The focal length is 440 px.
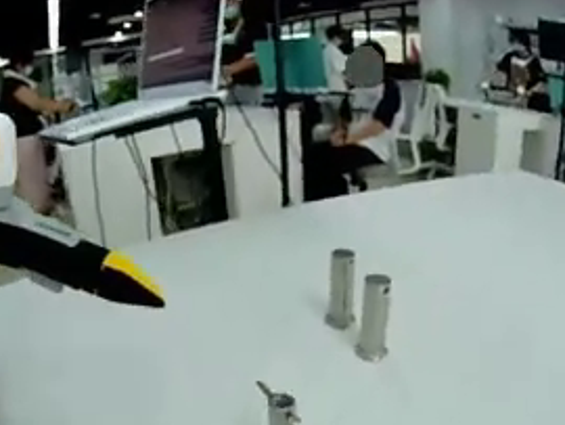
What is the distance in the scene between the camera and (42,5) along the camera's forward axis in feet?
14.73

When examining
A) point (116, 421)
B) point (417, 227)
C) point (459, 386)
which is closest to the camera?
point (116, 421)

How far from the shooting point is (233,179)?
2.27m

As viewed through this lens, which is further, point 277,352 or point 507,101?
point 507,101

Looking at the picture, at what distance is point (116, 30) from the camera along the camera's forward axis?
5.04m

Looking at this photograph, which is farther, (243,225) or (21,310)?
(243,225)

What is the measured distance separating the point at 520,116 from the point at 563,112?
0.54m

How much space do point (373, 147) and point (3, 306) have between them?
7.431 feet

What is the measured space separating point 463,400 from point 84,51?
568.0 cm

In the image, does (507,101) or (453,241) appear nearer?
(453,241)

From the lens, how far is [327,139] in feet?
8.23

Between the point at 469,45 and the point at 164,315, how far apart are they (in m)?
6.07

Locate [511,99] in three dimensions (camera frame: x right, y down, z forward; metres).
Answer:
(2.338, -1.282, 4.058)

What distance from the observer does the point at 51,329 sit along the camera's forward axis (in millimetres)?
376

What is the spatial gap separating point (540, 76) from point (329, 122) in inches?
101.73

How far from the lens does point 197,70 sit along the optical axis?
72.6cm

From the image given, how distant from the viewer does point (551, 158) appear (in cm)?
343.6

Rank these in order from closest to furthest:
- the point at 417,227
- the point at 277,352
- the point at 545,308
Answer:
the point at 277,352
the point at 545,308
the point at 417,227

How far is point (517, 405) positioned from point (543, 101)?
428.9 centimetres

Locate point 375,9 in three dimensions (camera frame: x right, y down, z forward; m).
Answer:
(1.363, -2.961, 5.814)

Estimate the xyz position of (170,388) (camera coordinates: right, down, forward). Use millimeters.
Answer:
(-80, 126, 294)

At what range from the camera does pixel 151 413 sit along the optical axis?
26.9cm

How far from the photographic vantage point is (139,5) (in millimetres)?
5061
